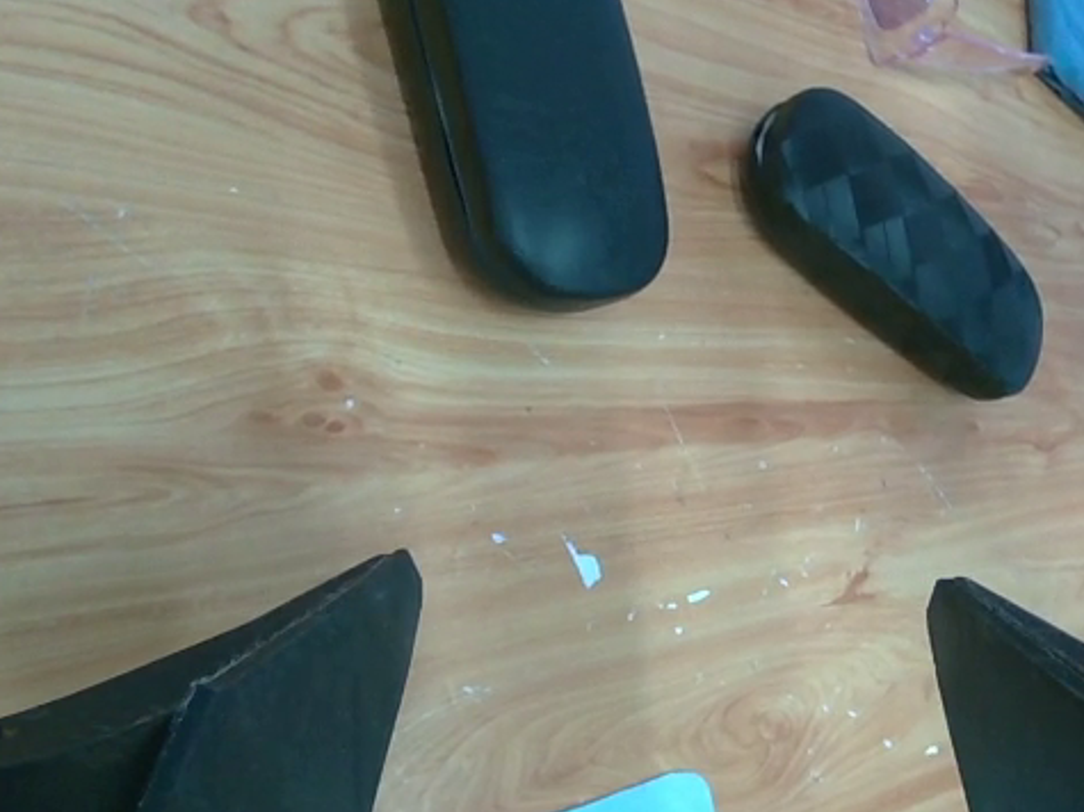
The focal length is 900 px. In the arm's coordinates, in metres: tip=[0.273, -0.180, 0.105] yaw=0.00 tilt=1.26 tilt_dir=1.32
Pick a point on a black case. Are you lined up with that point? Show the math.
Black case: pixel (505, 12)
Going straight down, the gripper lands at: (433, 635)
Offset right in the image ≈ -0.015 m (measured in the arm's xy plane; from this camera angle, the point appears right of the landing spot)
Offset up in the image ≈ 0.155 m
Image right, in the arm's axes = (cos(yaw), sin(yaw)) = (cos(0.00), sin(0.00)) = (1.000, 0.000)
Image up, in the arm's axes = (-sin(yaw), cos(yaw)) = (0.000, 1.000)
Move = offset right × image right + offset up × image up = -0.015 × (1.000, 0.000) + 0.155 × (0.000, 1.000) = (-0.015, 0.155) m
Goal = tip + move = (0.273, -0.180) + (-0.015, 0.155) = (0.258, -0.025) m
Length of the move = √((-0.015)² + 0.155²) = 0.156 m
Lined up (within 0.02 m)? 0.156 ≥ 0.02, so no
